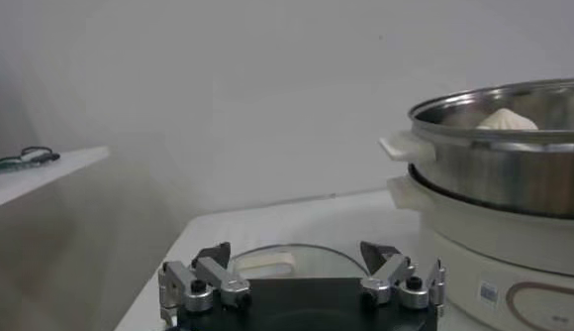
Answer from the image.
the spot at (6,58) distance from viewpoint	68 centimetres
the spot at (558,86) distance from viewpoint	46 centimetres
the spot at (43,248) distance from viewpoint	80 centimetres
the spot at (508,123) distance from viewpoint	42 centimetres
